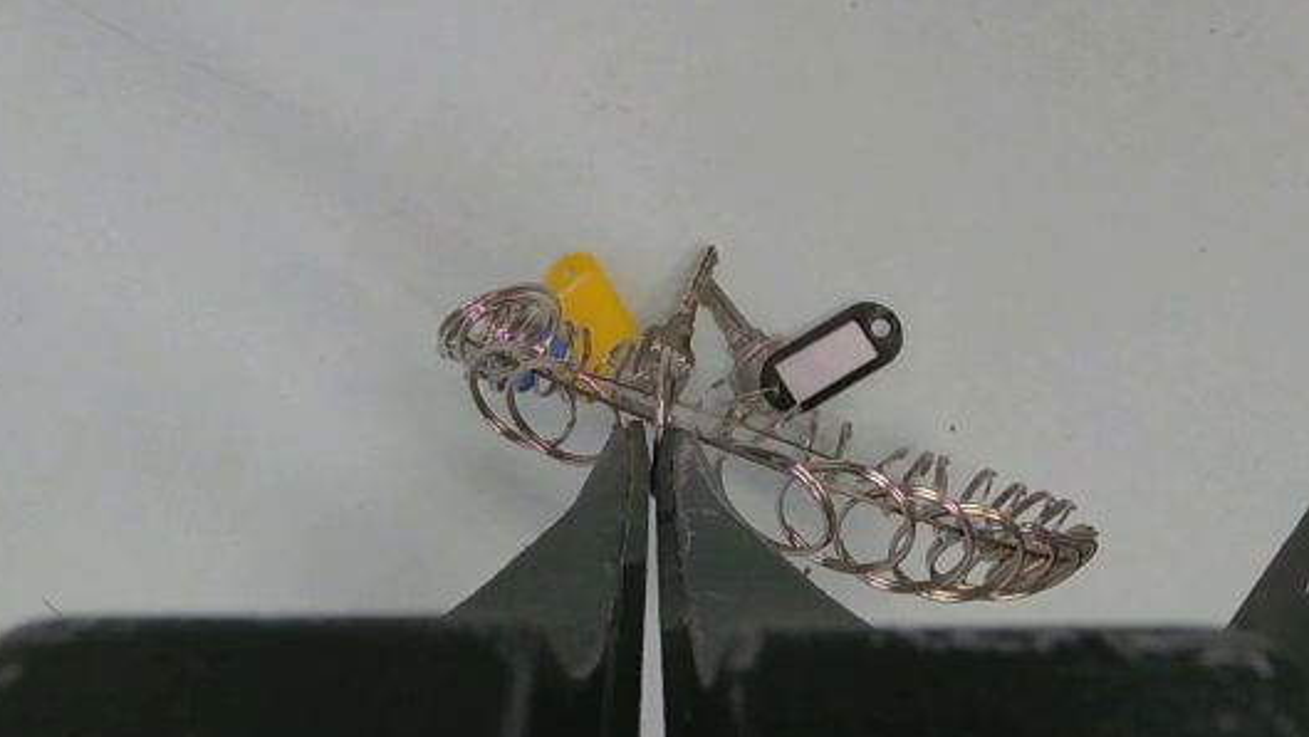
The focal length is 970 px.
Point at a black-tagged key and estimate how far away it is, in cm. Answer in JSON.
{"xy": [857, 342], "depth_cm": 30.4}
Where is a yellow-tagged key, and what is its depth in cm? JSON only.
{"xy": [592, 305], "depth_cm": 31.7}
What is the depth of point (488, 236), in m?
0.332
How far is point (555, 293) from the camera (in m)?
0.321
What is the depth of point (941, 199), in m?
0.306
